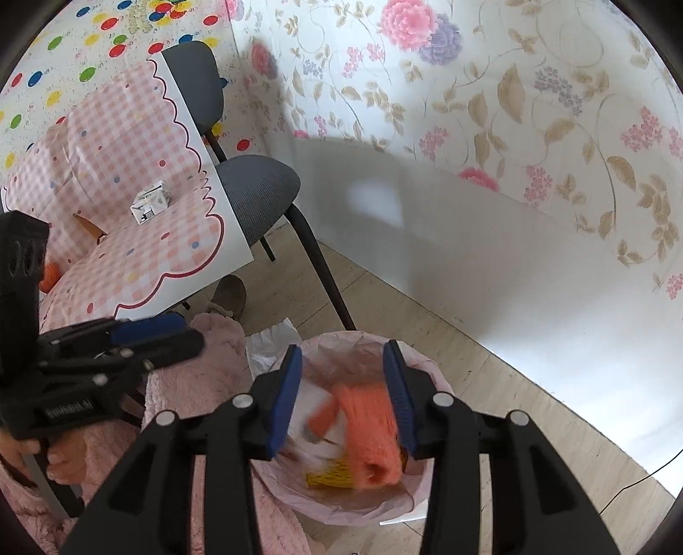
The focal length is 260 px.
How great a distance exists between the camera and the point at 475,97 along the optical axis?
26.7 cm

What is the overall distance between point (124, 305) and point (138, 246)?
11.6cm

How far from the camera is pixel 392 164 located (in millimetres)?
486

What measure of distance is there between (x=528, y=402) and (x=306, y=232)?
64.4 cm

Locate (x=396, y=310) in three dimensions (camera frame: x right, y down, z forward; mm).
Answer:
(156, 63, 732)

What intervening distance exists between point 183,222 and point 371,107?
39.4 centimetres

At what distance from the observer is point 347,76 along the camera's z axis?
1.310ft

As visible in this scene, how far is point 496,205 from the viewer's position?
365mm

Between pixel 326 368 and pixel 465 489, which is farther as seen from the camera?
pixel 326 368

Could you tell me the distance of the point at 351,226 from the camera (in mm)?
755

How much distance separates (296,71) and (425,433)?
2.338 ft

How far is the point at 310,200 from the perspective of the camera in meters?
0.836

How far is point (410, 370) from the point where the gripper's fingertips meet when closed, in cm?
4.0

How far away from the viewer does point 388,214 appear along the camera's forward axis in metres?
0.598

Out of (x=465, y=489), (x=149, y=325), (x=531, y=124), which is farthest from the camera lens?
(x=531, y=124)

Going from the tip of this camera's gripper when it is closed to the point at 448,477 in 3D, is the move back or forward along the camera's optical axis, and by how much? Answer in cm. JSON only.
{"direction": "back", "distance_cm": 8.3}

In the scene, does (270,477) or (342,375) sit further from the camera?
(342,375)

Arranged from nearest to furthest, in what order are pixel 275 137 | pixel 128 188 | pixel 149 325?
pixel 149 325 < pixel 128 188 < pixel 275 137

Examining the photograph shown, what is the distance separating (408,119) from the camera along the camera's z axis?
0.384 metres

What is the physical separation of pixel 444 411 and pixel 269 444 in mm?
52

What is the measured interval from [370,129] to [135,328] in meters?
0.516

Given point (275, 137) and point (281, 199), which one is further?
point (275, 137)

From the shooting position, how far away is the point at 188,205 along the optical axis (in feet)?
1.131

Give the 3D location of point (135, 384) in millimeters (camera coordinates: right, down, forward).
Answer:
(-101, 47, 94)

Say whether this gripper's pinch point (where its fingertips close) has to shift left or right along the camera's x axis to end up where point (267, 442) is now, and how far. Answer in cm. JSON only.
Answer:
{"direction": "left", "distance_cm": 2.1}

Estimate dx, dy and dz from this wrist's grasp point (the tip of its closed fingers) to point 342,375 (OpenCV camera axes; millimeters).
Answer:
(1, 110, 296)

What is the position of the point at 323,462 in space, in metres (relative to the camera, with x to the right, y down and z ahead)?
(-0.026, 0.267, 0.340)
